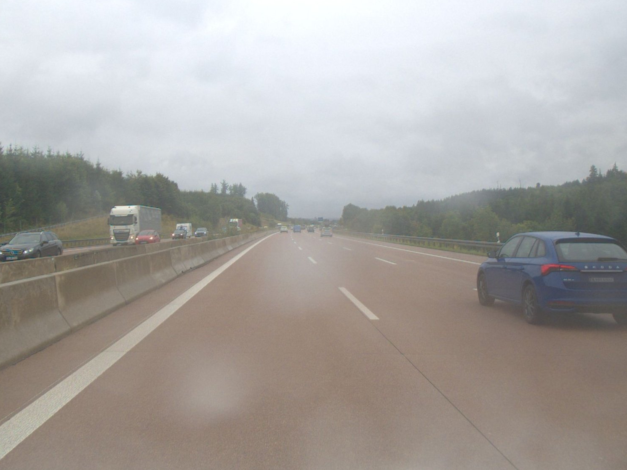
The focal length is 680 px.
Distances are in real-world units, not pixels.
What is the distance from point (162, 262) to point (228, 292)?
131 inches

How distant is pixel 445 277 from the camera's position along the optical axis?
68.5ft

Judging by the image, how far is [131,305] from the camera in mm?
12829

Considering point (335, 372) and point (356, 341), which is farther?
point (356, 341)

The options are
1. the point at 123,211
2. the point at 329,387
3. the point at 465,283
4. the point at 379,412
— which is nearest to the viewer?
the point at 379,412

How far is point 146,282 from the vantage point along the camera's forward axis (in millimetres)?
14798

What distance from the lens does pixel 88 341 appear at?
8.84 meters

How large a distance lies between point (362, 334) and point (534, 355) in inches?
95.1

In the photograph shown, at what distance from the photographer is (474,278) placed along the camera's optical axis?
68.2ft

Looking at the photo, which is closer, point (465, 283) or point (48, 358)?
point (48, 358)

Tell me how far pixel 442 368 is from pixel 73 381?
3859 mm

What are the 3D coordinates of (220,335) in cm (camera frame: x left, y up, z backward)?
(131, -135, -949)

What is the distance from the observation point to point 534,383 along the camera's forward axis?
6.85 metres

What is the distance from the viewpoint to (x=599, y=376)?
7.27 meters

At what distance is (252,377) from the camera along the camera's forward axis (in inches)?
269

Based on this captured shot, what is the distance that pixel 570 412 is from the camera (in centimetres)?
578

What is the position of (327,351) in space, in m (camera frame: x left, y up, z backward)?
(-0.17, -1.36, -8.37)

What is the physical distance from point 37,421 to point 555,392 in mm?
4584

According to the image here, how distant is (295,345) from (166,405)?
3.05m

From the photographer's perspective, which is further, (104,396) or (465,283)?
(465,283)

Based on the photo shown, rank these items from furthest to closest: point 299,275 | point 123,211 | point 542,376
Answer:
point 123,211 → point 299,275 → point 542,376

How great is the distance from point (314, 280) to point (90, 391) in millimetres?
13242

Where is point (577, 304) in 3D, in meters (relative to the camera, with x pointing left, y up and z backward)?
(-3.73, -0.94, -9.77)
